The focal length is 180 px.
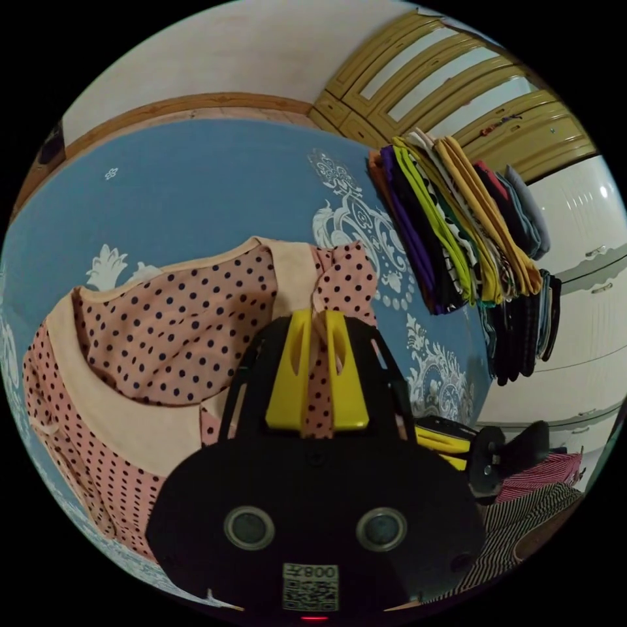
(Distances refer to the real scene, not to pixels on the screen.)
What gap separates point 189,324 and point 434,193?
1.626 feet

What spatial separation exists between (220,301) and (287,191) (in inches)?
8.47

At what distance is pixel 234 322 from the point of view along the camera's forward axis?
0.632ft

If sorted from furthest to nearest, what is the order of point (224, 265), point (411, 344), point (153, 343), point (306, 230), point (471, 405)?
point (471, 405), point (411, 344), point (306, 230), point (224, 265), point (153, 343)

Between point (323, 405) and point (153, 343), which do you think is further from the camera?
point (323, 405)

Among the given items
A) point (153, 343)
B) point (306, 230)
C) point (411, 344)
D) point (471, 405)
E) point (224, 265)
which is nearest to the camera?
point (153, 343)

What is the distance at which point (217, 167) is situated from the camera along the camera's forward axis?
205 mm

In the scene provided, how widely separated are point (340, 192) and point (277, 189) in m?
0.141

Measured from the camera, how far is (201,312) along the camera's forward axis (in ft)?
0.582

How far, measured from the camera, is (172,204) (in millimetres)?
170

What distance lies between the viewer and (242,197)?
0.728ft

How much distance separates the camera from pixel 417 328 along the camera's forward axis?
1.169ft

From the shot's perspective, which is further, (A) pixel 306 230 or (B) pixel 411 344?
(B) pixel 411 344

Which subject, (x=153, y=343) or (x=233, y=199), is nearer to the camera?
(x=153, y=343)

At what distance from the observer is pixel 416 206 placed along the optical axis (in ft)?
1.045

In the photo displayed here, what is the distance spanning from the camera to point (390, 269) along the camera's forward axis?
0.346 metres

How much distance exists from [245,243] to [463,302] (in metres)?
0.434

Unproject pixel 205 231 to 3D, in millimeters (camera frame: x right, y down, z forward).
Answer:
(-142, -110, 191)

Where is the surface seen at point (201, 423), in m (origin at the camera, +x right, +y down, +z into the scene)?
(-0.126, 0.114, 0.155)

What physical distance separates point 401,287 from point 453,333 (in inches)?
10.49

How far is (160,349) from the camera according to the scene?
137mm

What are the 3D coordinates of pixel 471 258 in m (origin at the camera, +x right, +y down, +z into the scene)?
(0.312, -0.120, 0.280)

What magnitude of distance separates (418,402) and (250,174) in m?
0.526
